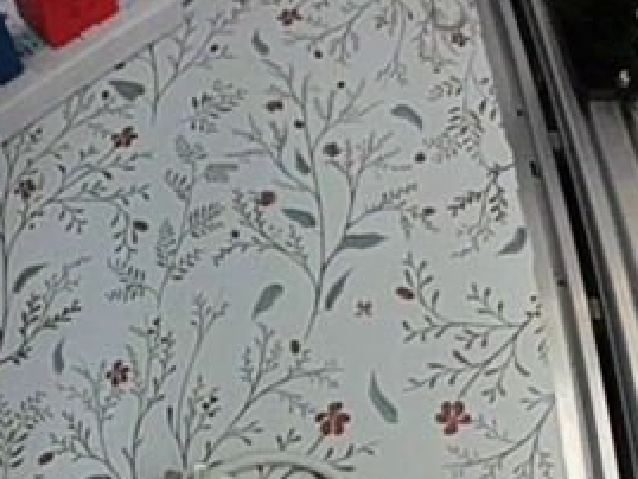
**Work out how far the spot at <525, 219> is from the camera's viewpoint.
(A) 24.0 cm
(B) 48.6 cm
(C) 11.9 cm
(D) 5.9 cm**
(B) 48.6 cm

**Could you estimate how far the spot at <366, 58> is from the camera?
(A) 105.2 cm
(B) 57.5 cm**
(B) 57.5 cm

**From where this photo was taken, how far away is the spot at <568, 133>?
(A) 52.9 cm
(B) 12.9 cm
(C) 26.2 cm**
(A) 52.9 cm

**distance from camera to the spot at <560, 352>?
(A) 44.6 cm
(B) 20.5 cm**
(A) 44.6 cm

**Say the depth of the spot at <622, 361>.
(A) 43.2 cm
(B) 29.4 cm**
(A) 43.2 cm

